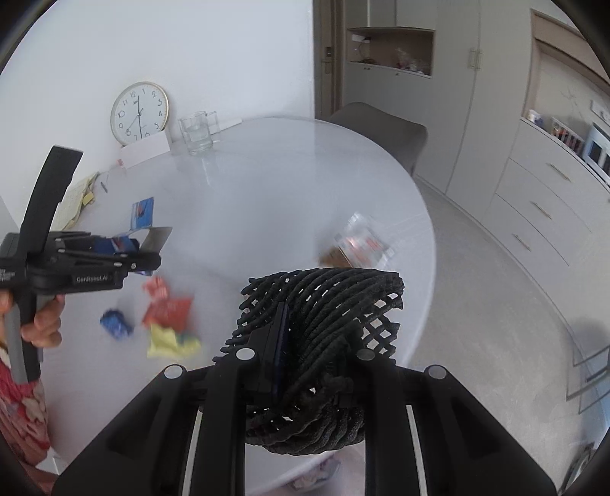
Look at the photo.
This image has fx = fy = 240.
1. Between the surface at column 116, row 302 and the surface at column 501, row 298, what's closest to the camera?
The surface at column 116, row 302
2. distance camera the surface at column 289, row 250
Approx. 34.3 cm
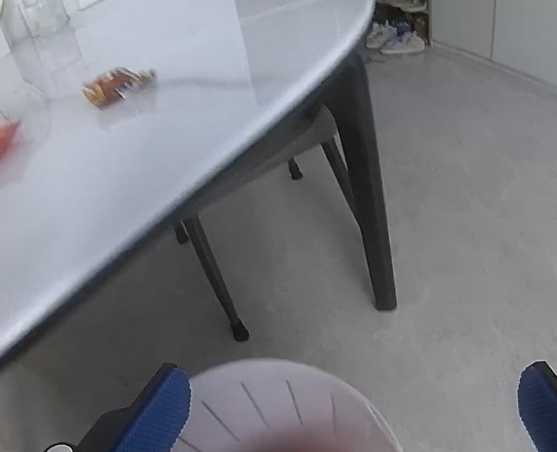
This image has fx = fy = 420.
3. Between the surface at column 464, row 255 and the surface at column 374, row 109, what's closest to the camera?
The surface at column 464, row 255
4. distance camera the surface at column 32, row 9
Approx. 67.6 cm
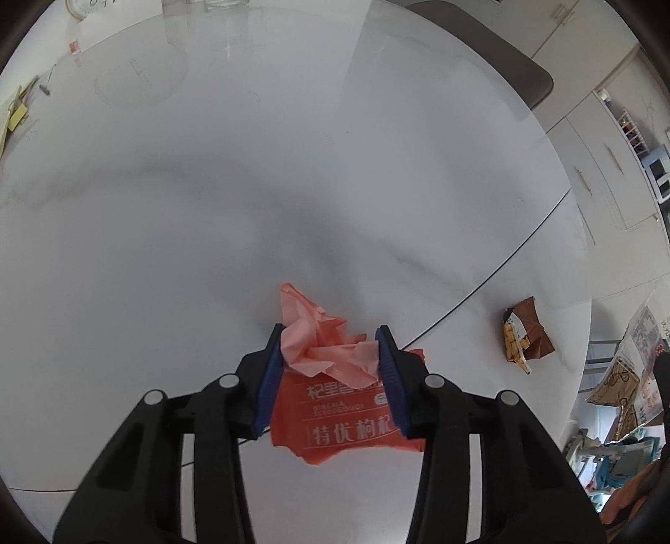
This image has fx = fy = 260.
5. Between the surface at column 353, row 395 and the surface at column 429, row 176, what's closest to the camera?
The surface at column 353, row 395
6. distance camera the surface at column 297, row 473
Approx. 11.0 cm
